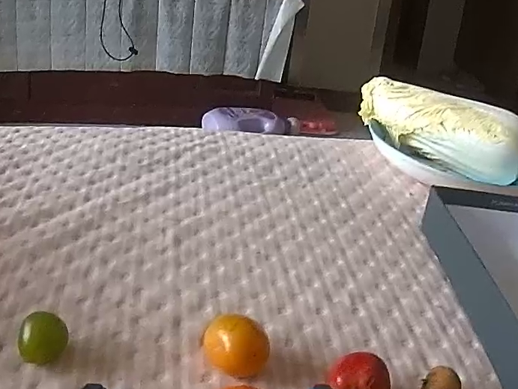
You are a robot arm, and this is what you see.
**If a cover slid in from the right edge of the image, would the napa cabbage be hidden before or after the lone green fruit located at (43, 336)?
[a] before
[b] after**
a

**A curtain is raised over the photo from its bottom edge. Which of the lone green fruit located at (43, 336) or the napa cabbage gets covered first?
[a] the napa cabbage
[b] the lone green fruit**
b

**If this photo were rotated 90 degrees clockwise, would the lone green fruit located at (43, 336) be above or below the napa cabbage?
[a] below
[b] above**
b

